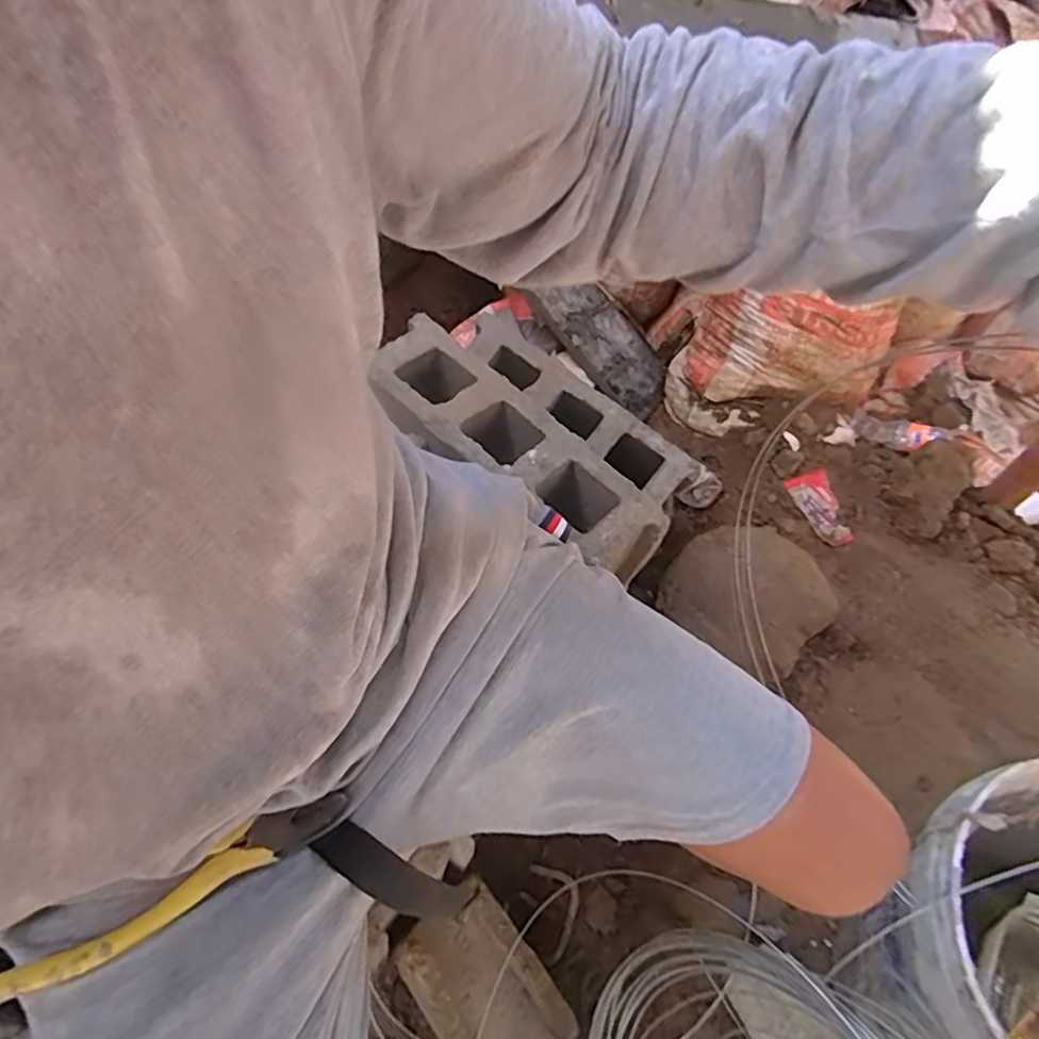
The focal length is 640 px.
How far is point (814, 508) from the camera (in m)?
1.065
